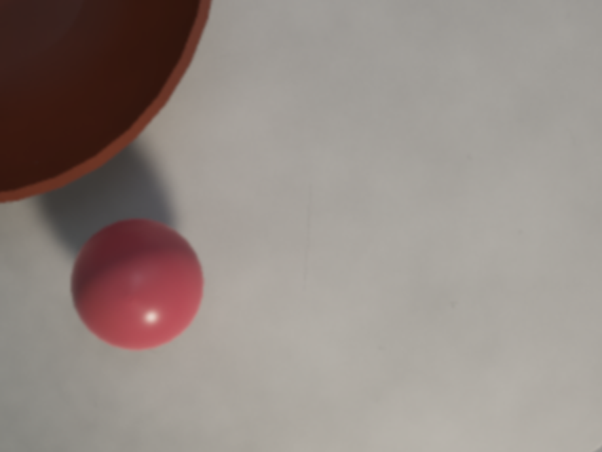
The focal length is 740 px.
What's the depth of the ball at column 137, row 283 in this frame, in centimetres? 21.7
What's the distance to the point at column 225, row 437 from the camera position, in centimetres? 27.0
In three-dimensional space, how far apart are the ball at column 137, row 283 and the point at column 426, row 183, in centimetres? 10.9
Checking: how far is the point at column 16, row 225 from the point at column 31, row 318, in centimetres? 3.3
How distant is the point at column 225, row 437 from the point at column 388, row 82, in centimetres? 14.1
What distance separates the point at column 69, row 35 from the point at column 583, row 135, in centimetres? 18.1
Tell me how far into the scene the point at column 31, row 318 sits, measured from the camera. (Unit: centimetres) 25.7
At what distance from the camera does the point at column 583, row 135 appear, in centimetres? 26.8
